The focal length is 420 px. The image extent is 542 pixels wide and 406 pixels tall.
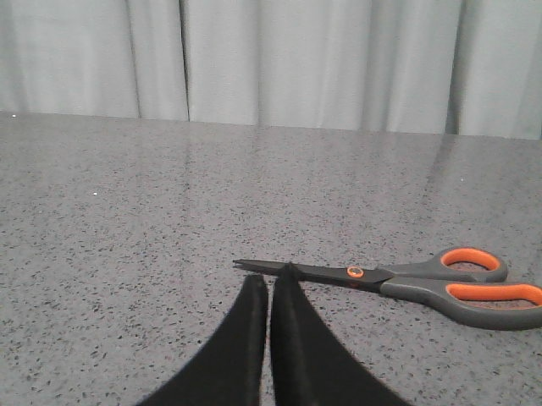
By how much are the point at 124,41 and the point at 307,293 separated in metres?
0.472

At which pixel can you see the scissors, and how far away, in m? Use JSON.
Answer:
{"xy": [397, 283], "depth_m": 0.267}

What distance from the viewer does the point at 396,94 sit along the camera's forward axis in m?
0.633

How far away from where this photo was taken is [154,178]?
1.397ft

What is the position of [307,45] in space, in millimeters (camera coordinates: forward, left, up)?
(609, -53, 205)

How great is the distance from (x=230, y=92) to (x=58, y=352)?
464mm

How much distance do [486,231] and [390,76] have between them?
0.339 metres

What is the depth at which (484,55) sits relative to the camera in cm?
61.9

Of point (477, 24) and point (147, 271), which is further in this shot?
point (477, 24)

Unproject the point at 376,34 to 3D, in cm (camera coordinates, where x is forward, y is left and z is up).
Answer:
(62.0, -15.5, 22.4)

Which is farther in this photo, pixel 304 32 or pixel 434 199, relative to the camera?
pixel 304 32

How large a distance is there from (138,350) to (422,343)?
0.499 feet

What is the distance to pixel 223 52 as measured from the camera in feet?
1.944

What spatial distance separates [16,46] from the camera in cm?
58.9

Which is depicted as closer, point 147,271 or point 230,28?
point 147,271

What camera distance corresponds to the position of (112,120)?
0.611m

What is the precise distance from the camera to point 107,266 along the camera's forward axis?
28.1 cm

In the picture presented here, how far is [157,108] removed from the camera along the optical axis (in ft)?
2.047
